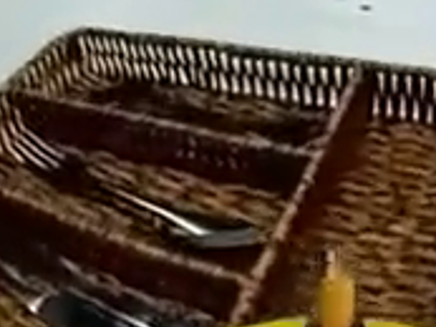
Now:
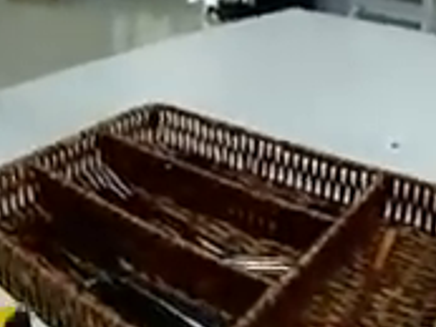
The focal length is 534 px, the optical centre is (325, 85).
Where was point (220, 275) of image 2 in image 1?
[183, 273]
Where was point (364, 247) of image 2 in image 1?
[356, 170]
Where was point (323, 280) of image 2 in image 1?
[313, 233]
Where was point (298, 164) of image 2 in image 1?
[252, 70]
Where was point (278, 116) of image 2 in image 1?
[222, 1]
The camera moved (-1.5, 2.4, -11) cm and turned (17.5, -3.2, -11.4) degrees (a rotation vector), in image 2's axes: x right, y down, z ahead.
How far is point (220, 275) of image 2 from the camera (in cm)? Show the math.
In image 1: (183, 273)
Lens distortion: too large to triangulate
Estimated depth ≈ 31.7 cm
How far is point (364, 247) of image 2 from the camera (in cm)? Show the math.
In image 1: (356, 170)
Lens distortion: too large to triangulate
Estimated depth ≈ 40.4 cm
